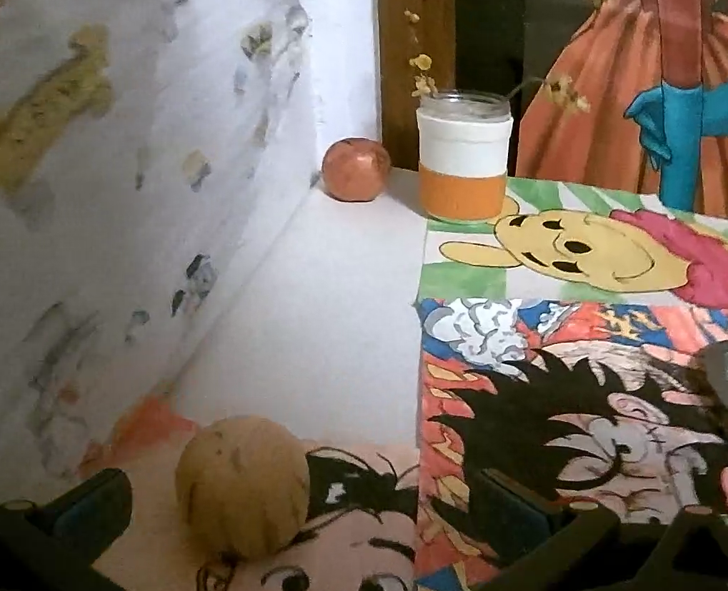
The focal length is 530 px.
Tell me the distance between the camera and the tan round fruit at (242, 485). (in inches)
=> 6.6
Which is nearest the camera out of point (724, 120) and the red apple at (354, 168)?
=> red apple at (354, 168)
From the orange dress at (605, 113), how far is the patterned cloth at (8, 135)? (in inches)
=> 30.5
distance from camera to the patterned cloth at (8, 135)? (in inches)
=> 4.3
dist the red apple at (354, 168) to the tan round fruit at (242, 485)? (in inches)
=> 14.3
